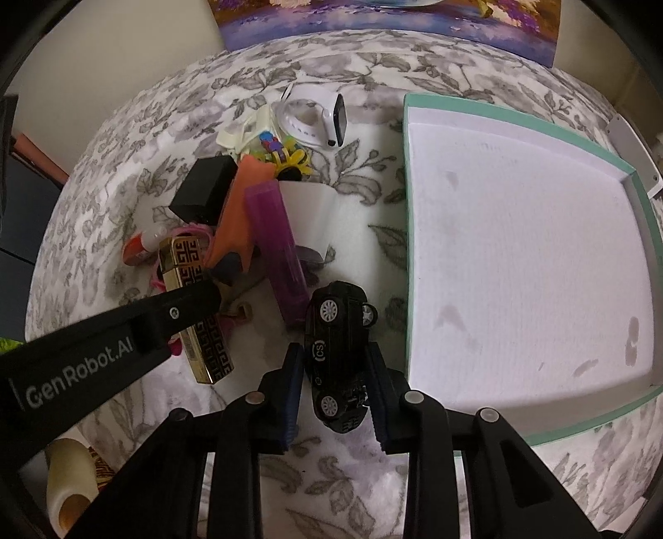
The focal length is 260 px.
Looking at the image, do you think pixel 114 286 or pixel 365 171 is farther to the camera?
pixel 114 286

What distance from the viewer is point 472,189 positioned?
147mm

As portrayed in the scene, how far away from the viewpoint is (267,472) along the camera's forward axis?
0.414ft

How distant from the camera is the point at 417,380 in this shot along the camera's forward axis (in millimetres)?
126

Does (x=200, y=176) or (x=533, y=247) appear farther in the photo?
(x=200, y=176)

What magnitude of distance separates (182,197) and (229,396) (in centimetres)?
14.5

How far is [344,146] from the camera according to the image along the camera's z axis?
0.177m

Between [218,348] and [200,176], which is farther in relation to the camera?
[200,176]

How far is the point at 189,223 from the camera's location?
0.177 metres

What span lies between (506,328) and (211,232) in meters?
0.203

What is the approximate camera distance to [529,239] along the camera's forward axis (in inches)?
5.15

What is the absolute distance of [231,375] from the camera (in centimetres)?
14.7

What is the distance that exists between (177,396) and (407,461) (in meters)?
0.161

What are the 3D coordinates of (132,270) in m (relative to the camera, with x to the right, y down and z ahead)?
(-0.189, -0.014, 0.189)

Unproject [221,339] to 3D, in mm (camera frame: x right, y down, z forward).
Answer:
(-61, 31, 132)

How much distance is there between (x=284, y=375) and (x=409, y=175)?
0.393 feet

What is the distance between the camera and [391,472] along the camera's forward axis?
11.5 cm

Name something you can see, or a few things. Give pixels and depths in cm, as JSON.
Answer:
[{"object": "black toy car", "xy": [338, 332], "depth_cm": 11.1}, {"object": "teal-rimmed white tray", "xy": [518, 249], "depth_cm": 13.1}, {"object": "gold lighter", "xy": [187, 265], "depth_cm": 11.7}]
